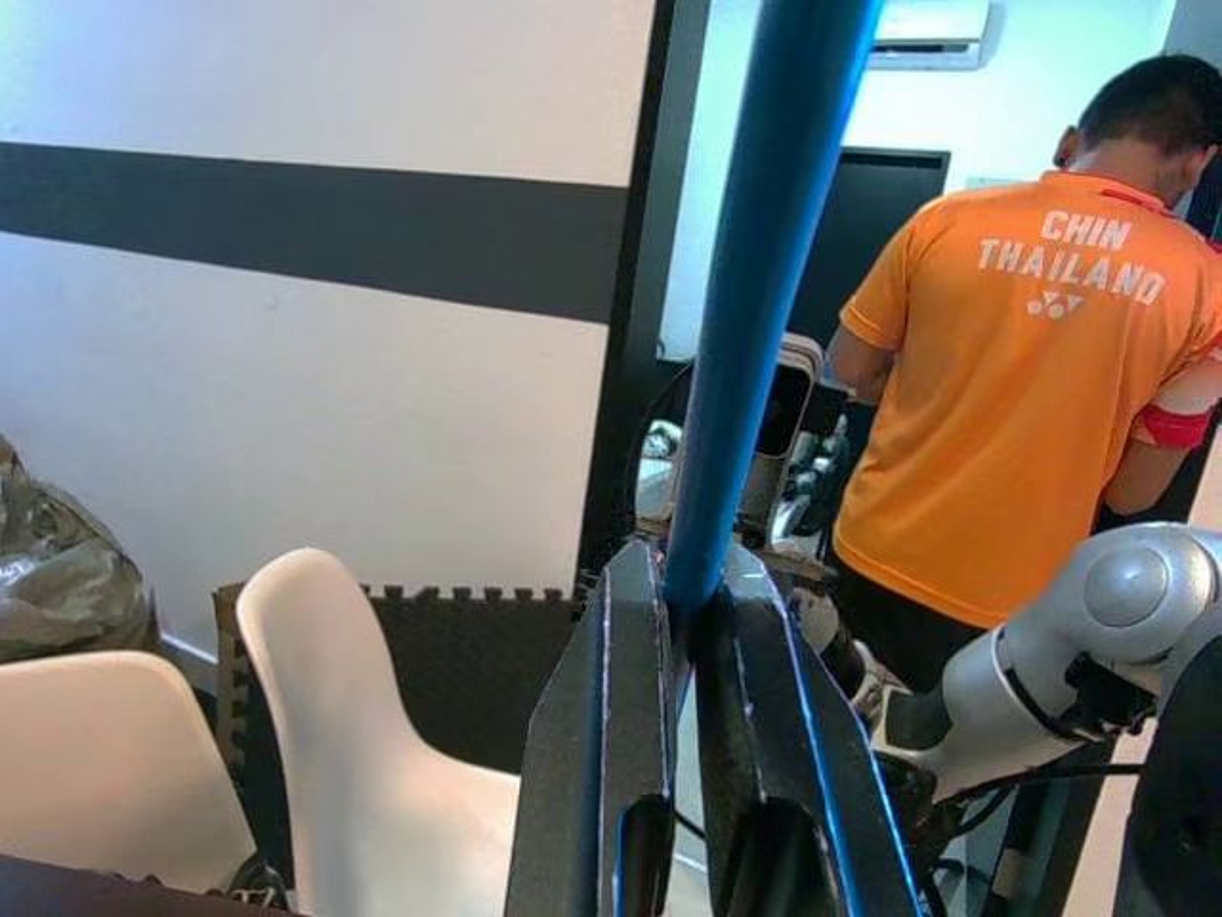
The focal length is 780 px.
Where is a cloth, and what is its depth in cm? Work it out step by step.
Pixel: (1037, 310)
Edge pixels: (865, 573), (1121, 183)
Apparent size = sqrt((1121 - 865)**2 + (573 - 183)**2) = 467 px
Physical size ~ 58.0 cm
Depth = focal length * physical size / apparent size = 780 * 58.0 / 467 = 96.9 cm
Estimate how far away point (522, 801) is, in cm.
6.8
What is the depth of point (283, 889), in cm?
68.4
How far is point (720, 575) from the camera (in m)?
0.089
